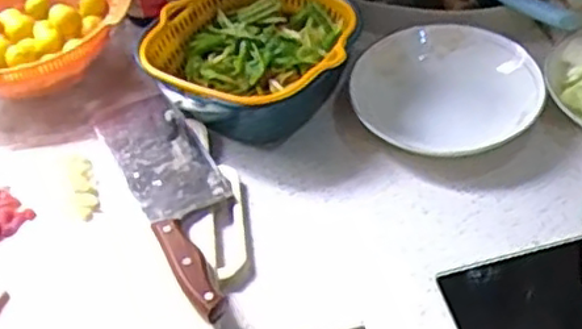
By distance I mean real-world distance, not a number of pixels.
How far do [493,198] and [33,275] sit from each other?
0.428 m

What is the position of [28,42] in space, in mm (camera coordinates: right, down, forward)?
(-294, -136, 905)

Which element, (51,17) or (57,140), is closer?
(57,140)

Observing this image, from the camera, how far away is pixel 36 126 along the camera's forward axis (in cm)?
87.9

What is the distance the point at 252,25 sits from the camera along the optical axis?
85.0cm

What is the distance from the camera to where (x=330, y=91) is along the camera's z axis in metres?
0.833

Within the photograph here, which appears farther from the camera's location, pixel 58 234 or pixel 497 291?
pixel 497 291

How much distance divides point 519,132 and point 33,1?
1.864ft

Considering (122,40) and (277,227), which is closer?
(277,227)

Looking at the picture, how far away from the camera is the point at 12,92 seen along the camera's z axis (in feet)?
2.855

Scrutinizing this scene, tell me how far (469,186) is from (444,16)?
8.31 inches

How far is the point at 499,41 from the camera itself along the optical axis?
2.719ft

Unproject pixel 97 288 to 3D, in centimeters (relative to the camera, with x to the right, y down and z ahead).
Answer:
(-16.8, 10.8, 70.7)

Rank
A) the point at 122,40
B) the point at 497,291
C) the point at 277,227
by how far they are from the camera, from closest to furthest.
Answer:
the point at 277,227, the point at 122,40, the point at 497,291

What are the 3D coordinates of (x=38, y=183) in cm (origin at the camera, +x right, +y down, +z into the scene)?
(-24.5, 1.8, 78.9)

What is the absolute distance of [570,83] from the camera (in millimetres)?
792

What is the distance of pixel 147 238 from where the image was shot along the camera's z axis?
730mm

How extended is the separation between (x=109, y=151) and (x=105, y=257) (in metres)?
0.125

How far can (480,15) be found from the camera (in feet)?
2.820

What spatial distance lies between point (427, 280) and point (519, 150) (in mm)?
168

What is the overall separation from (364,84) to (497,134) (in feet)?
0.497

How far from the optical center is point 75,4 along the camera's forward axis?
3.020 feet

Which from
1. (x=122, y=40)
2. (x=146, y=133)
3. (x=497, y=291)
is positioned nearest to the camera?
(x=146, y=133)
